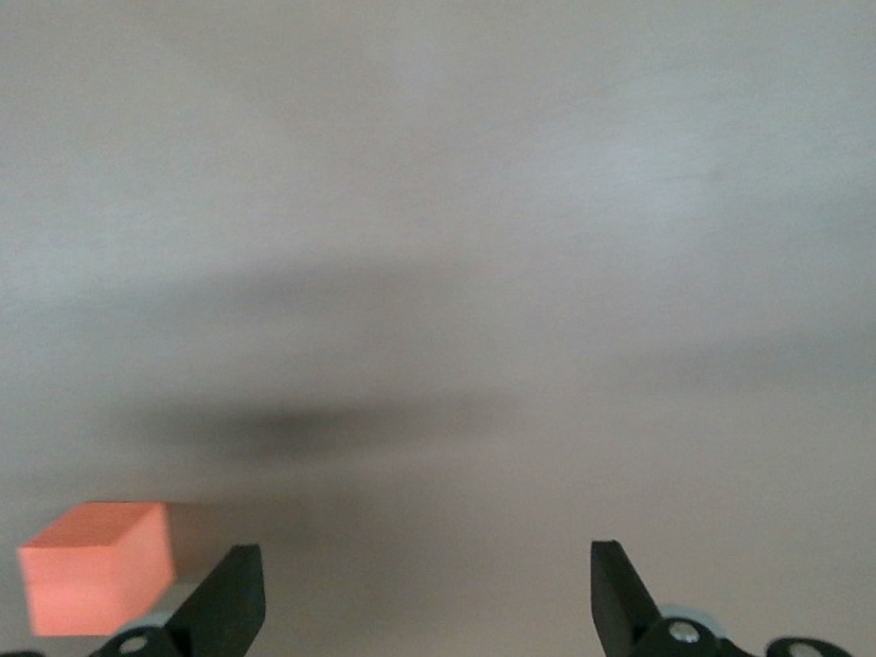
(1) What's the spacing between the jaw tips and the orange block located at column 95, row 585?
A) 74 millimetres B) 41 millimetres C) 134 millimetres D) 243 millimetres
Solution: D)
